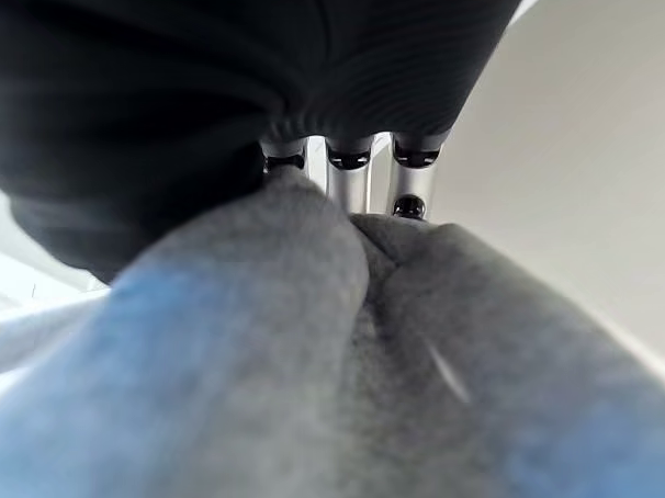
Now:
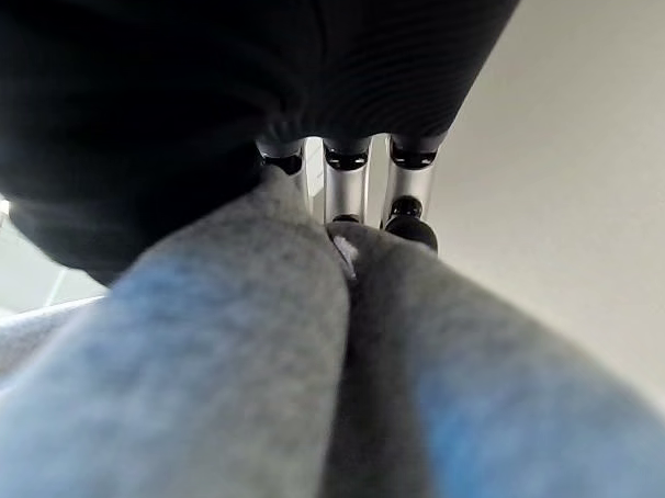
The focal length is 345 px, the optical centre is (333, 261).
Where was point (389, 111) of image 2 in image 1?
on the gripper
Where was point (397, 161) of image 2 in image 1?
on the gripper
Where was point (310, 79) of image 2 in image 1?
on the gripper
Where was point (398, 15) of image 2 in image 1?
on the gripper
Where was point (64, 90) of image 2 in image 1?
on the gripper
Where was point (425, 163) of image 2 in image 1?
on the gripper
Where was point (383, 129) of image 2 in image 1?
on the gripper
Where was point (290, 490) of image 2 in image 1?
out of view
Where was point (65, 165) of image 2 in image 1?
on the gripper
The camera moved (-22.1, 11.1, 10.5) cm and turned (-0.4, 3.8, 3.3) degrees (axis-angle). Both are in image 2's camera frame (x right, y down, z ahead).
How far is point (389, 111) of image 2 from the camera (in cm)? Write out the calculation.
Match in image 1: it moves with the camera, so can't triangulate
Depth by eye ≈ 7.8 cm
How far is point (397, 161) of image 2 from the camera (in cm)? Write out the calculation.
Match in image 1: it moves with the camera, so can't triangulate
Depth by eye ≈ 12.8 cm
